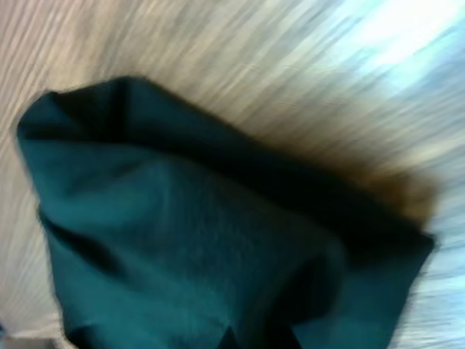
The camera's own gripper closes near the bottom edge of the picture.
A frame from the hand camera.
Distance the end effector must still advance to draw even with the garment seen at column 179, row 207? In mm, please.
53 millimetres
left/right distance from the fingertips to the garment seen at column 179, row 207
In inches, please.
1.1 inches left
